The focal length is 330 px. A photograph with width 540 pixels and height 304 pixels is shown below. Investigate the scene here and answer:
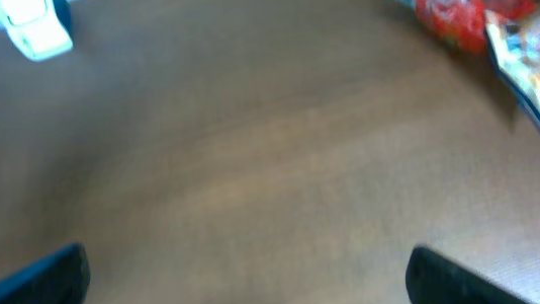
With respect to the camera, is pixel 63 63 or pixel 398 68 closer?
pixel 398 68

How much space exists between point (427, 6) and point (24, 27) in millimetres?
623

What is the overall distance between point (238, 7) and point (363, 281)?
1.470 ft

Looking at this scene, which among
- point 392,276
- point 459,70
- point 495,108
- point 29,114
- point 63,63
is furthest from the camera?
point 63,63

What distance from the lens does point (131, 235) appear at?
1.322 feet

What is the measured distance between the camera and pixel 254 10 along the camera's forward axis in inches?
20.99

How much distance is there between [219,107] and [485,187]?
0.33 metres

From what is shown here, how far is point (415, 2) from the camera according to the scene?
46.9cm

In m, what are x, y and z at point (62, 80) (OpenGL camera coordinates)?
(-0.356, 0.122, -0.531)

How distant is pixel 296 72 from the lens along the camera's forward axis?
471 millimetres

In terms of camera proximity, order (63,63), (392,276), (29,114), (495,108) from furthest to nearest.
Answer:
(63,63)
(29,114)
(495,108)
(392,276)

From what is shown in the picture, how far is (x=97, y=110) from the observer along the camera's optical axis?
0.49m

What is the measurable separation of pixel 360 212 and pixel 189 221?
0.20 metres

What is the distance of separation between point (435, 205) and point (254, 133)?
0.23 metres

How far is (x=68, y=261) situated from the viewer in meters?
0.08

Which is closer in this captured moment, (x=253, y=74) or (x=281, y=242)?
(x=281, y=242)

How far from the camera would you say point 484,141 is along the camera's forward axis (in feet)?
1.30

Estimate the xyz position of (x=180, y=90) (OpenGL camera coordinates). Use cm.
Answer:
(-13.6, 9.3, -48.6)

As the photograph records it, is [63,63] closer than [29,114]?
No

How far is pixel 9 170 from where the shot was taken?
47.0cm

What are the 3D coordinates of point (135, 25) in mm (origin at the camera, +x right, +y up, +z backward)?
(-241, 225, -561)

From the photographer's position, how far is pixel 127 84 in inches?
19.90

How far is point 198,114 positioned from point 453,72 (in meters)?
0.34
